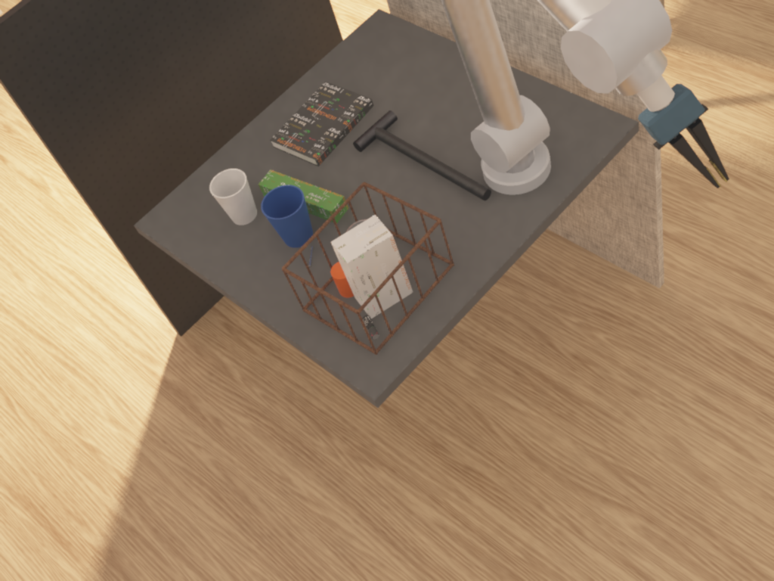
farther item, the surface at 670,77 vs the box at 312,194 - The surface at 670,77.
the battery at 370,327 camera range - 1.90m.
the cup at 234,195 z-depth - 2.07m.
